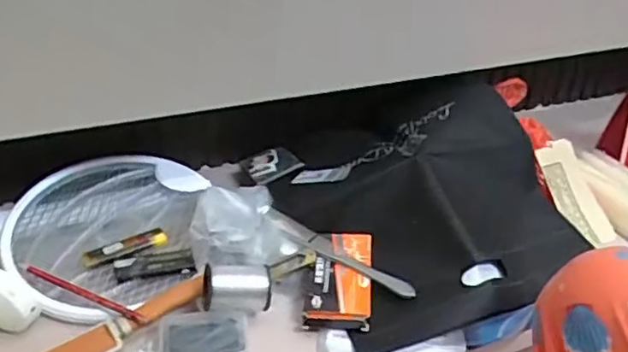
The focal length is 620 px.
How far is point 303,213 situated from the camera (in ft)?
2.179

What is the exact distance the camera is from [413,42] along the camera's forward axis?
0.669 m

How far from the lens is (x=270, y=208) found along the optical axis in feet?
2.168

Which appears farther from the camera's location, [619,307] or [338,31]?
[338,31]

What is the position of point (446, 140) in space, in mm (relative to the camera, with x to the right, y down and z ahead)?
(152, -41, 707)

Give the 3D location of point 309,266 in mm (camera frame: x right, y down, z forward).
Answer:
(-5, 89, 609)

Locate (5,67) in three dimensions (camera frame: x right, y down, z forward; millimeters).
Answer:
(-413, -145, 824)

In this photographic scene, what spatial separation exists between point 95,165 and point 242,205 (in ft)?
0.721

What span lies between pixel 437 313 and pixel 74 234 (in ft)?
1.316

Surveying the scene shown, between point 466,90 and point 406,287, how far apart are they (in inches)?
12.13

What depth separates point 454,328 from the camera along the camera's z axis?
1.853ft

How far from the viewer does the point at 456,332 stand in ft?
1.855

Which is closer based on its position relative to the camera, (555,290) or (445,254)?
(555,290)

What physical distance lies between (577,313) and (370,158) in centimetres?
31.2

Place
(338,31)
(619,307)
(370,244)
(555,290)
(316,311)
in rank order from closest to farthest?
(619,307) < (555,290) < (316,311) < (370,244) < (338,31)

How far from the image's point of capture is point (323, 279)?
1.976 ft

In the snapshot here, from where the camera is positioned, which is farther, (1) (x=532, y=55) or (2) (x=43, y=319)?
(1) (x=532, y=55)

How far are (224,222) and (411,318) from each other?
0.199m

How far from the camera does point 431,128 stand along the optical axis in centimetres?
71.3

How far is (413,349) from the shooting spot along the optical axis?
1.824 ft

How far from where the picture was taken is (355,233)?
2.098ft

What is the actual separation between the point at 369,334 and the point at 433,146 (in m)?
0.232

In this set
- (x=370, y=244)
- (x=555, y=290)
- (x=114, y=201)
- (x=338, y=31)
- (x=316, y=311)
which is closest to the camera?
(x=555, y=290)
